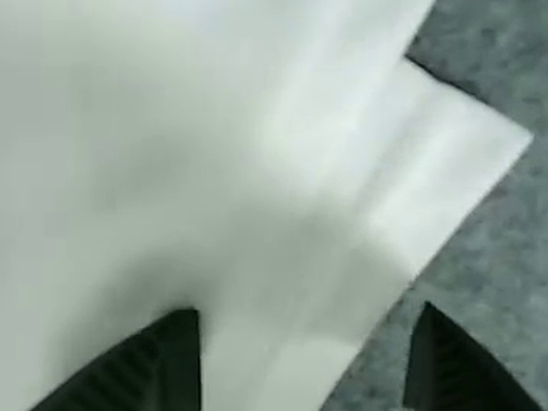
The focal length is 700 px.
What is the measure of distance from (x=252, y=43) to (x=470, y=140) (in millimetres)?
41

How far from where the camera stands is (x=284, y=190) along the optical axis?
133mm

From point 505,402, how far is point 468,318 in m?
0.040

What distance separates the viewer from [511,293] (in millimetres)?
141

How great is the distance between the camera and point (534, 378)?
0.155 meters

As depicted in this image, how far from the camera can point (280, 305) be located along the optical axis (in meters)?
0.143

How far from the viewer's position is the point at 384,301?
13.8 cm

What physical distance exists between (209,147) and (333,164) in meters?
0.023

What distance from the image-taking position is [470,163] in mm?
126

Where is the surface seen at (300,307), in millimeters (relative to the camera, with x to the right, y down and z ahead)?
(5, 21, 142)

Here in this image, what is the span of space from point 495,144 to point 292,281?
0.046 m

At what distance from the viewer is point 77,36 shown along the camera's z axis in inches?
4.81

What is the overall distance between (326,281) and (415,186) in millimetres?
26

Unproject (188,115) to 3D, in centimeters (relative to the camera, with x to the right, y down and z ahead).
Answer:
(-1.6, -1.7, 12.9)

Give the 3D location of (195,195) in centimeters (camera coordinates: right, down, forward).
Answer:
(-1.5, -0.2, 13.5)

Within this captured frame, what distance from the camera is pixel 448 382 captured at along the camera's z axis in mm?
107

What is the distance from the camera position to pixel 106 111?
0.129 meters

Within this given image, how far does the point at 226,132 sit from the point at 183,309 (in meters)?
0.039
